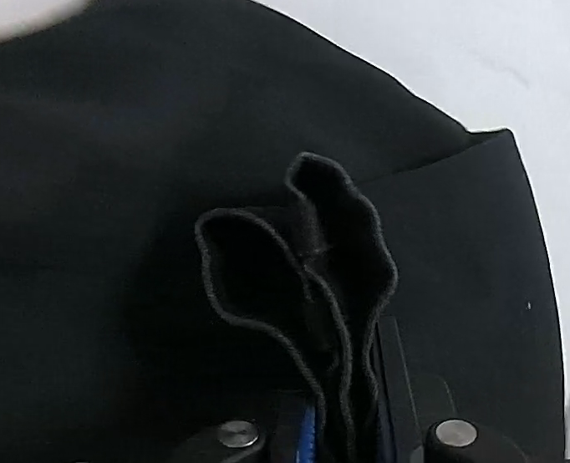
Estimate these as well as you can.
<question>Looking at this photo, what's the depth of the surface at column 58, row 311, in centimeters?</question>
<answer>About 11.4 cm</answer>
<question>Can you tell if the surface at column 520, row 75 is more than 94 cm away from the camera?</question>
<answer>No</answer>
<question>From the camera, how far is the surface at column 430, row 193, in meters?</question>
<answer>About 0.199 m</answer>
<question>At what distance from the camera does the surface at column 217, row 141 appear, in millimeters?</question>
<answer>About 147 mm</answer>
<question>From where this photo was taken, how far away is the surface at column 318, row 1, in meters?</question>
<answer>About 0.229 m</answer>
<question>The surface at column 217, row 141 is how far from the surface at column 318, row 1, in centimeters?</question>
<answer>About 12.0 cm</answer>
